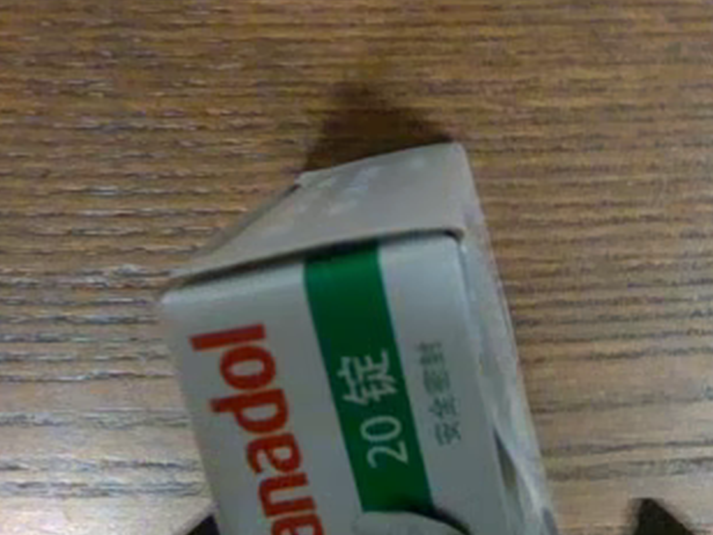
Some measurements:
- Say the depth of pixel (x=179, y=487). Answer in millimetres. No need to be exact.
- About 119 mm.
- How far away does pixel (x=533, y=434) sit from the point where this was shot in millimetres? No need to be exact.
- About 111 mm.
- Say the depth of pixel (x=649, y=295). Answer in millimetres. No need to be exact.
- About 105 mm.
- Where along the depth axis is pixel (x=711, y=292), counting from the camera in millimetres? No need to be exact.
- About 104 mm.
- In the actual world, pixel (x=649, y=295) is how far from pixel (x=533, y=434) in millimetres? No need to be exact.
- About 27 mm.
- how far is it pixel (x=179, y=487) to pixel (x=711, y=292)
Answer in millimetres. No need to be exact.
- About 85 mm.
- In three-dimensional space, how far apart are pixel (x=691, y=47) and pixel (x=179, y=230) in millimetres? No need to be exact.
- About 75 mm.
